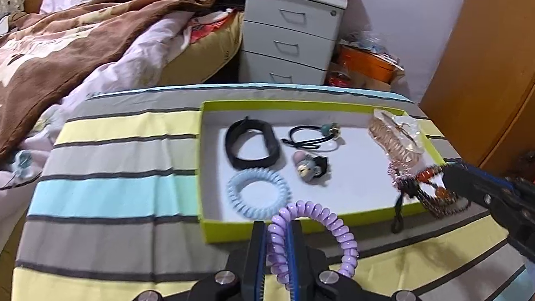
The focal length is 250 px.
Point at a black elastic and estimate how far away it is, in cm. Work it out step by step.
Location: (246, 125)
Edge pixels: (224, 144), (277, 140)
Size in the image = √((277 − 224)² + (144 − 140)²) = 53 px
Physical size ≈ 5.2 cm
Depth = focal length × physical size ÷ size in the image = 250 × 5.2 ÷ 53 = 24.5 cm
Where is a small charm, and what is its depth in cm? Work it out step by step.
Location: (309, 167)
Edge pixels: (307, 152), (317, 177)
Size in the image = √((317 − 307)² + (177 − 152)²) = 27 px
Physical size ≈ 2.6 cm
Depth = focal length × physical size ÷ size in the image = 250 × 2.6 ÷ 27 = 24.1 cm
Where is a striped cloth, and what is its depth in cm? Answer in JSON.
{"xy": [112, 229], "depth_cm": 17.3}
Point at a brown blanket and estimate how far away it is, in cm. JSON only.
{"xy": [107, 27], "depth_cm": 62.4}
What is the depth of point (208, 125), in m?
0.273
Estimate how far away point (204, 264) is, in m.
0.172
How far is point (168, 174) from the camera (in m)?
0.223
